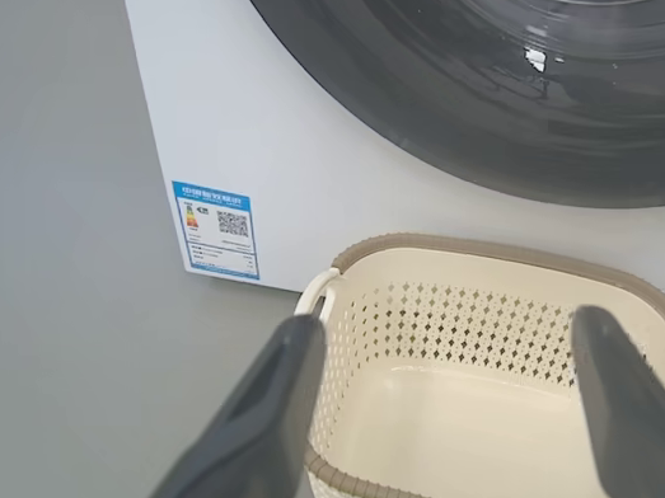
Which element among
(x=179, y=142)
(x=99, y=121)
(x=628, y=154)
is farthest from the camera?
(x=99, y=121)

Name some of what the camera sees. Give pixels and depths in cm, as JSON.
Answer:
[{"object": "basket", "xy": [454, 346], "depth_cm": 55.4}, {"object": "blue label", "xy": [218, 228], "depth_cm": 56.3}]

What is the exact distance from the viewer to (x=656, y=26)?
341mm

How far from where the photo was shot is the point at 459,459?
1.666 feet

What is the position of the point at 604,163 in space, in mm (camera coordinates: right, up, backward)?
(173, 54, -370)

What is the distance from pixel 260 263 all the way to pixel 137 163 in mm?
236

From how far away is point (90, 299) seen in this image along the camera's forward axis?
0.622 metres

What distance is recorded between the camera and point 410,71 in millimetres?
375

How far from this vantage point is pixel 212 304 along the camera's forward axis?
0.618 metres

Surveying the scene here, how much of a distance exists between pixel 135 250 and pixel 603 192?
0.461 m

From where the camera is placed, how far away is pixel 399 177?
47.0 centimetres

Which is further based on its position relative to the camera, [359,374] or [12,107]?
[12,107]

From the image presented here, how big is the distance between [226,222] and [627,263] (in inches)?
13.29

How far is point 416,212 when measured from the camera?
49.1cm

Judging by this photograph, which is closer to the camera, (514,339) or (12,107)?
(514,339)

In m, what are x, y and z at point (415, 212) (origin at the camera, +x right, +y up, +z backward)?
(0.066, 0.028, -0.491)

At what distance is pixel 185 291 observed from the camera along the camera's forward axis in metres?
0.629

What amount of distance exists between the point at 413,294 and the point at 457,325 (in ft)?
0.174
